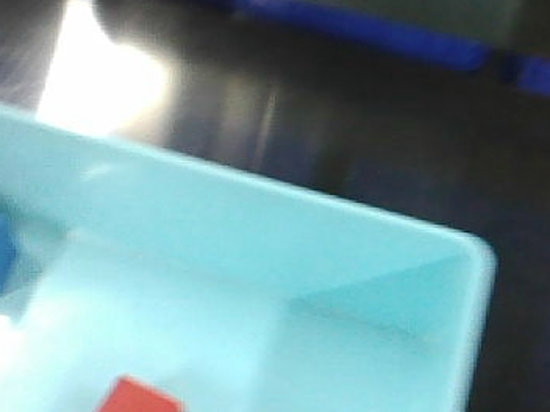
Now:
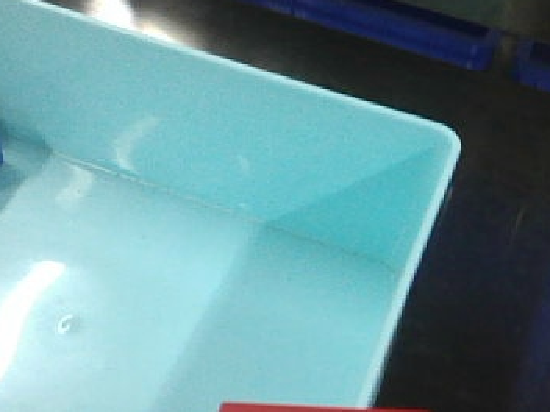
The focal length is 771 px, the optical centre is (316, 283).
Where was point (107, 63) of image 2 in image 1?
[114, 171]
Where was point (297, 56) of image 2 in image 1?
[306, 85]
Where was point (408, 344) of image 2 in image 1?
out of view
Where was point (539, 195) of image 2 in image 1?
out of view
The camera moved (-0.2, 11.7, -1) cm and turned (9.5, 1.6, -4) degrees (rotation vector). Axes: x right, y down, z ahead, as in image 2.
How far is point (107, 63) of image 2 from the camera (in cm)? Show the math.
Same point in image 1: (114, 171)
Lens distortion: small
With the camera's turn undone = (114, 171) rotated by (-9.5, -1.6, 4) degrees = (97, 285)
Parallax in y = 285 - 63 = 222 px
Pixels from centre = 285 - 283 = 2 px
Depth = (focal length * move down - pixels from centre * move ahead) / parallax = (771 * 11.7 - 2 * (-1)) / 222 = (9020.7 - (-2)) / 222 = 9022.7 / 222 = 40.6 cm
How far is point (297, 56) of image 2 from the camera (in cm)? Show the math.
Same point in image 1: (306, 85)
Lens distortion: small
With the camera's turn undone = (306, 85) rotated by (-9.5, -1.6, 4) degrees = (294, 216)
Parallax in y = 216 - 56 = 160 px
Pixels from centre = 216 - 283 = -67 px
Depth = (focal length * move down - pixels from centre * move ahead) / parallax = (771 * 11.7 - (-67) * (-1)) / 160 = (9020.7 - 67) / 160 = 8953.7 / 160 = 56.0 cm
